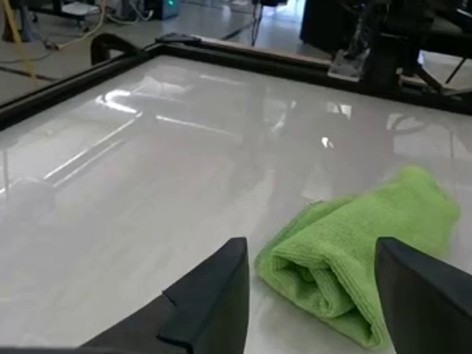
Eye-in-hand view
1. is it lined up with the towel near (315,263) within 4.8cm or not
No.
2. How much farther forward along the gripper's axis is the towel than the fingertips, in cm?
12.6
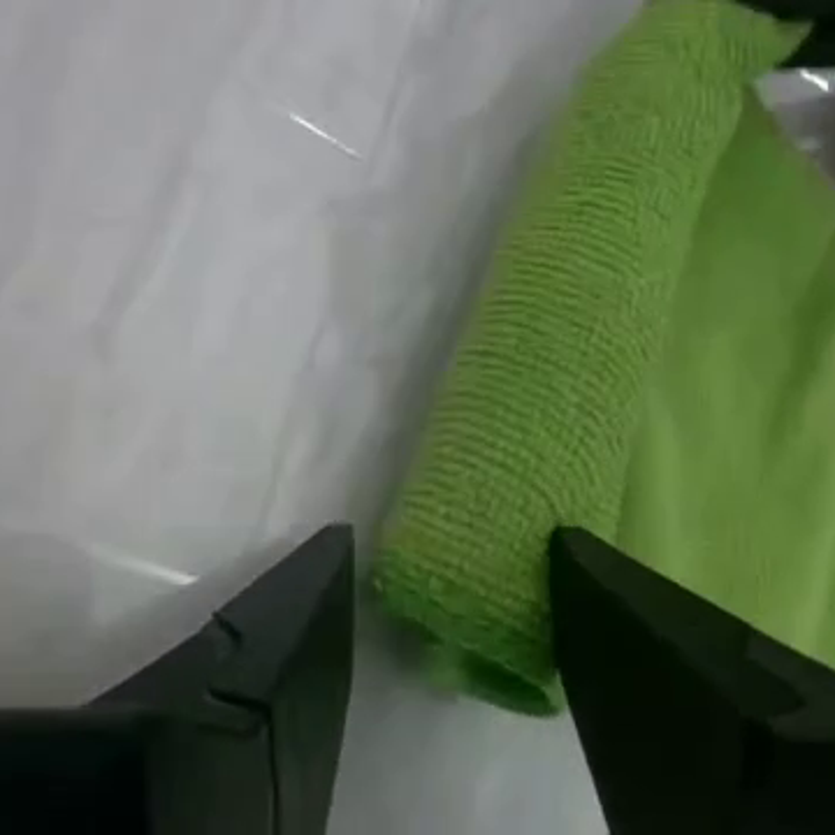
3. How much farther forward along the gripper's axis is the cloth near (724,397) than the fingertips, in cm?
6.2
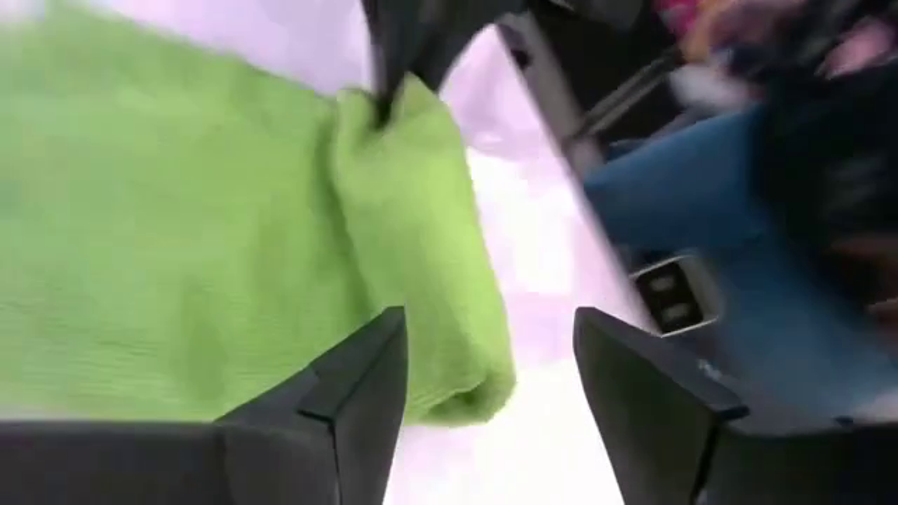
4. How much farther forward along the gripper's axis is the cloth near (226,219) than the fingertips, in cm?
6.3
